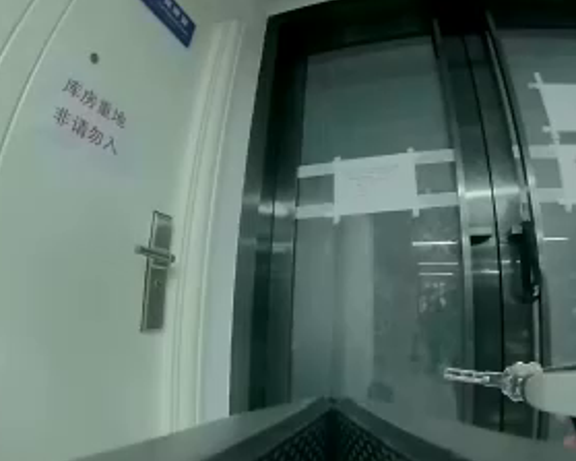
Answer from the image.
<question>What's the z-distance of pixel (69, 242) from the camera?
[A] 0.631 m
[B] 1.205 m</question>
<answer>A</answer>
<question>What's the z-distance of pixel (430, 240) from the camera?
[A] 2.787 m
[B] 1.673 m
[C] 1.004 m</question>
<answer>C</answer>
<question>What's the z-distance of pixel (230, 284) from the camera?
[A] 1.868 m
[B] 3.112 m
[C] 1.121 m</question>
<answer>C</answer>
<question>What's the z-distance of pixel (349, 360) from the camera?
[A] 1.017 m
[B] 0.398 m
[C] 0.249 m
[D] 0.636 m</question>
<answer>A</answer>
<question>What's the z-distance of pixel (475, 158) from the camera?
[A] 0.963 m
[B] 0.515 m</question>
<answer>A</answer>
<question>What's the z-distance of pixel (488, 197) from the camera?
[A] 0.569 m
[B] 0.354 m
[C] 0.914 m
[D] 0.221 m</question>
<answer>C</answer>
